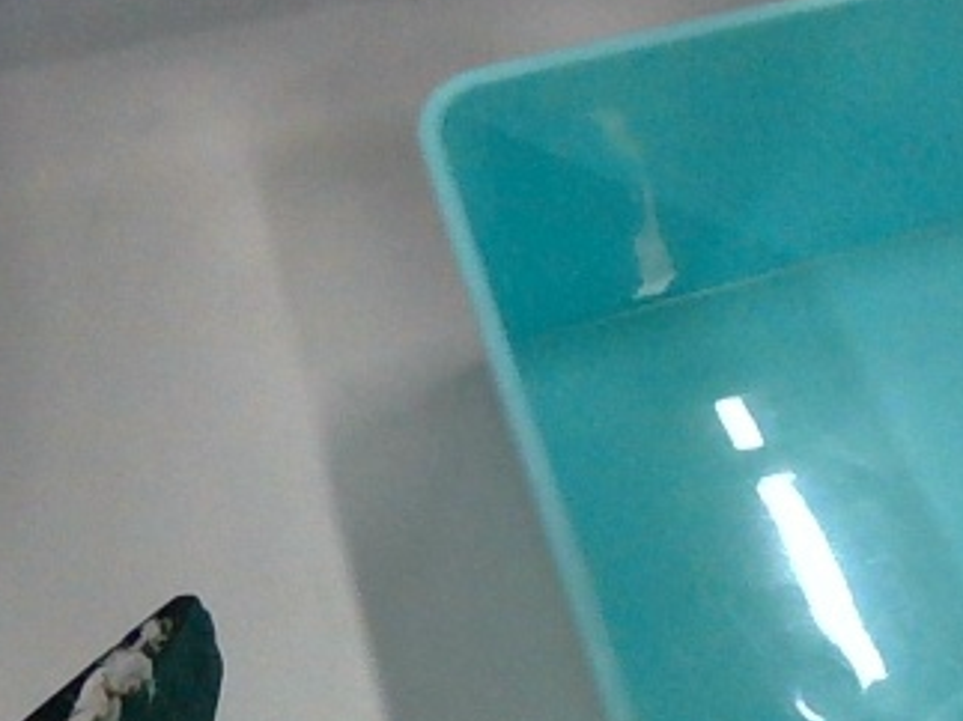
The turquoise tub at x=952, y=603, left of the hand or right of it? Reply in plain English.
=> Aligning the TCP with the turquoise tub at x=952, y=603 requires a shift to the right.
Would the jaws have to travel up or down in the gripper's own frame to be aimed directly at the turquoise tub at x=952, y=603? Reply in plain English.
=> For pointing at the turquoise tub at x=952, y=603, the required vertical shift in the tool frame is down.
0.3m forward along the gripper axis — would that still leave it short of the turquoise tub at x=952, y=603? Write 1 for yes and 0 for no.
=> 0
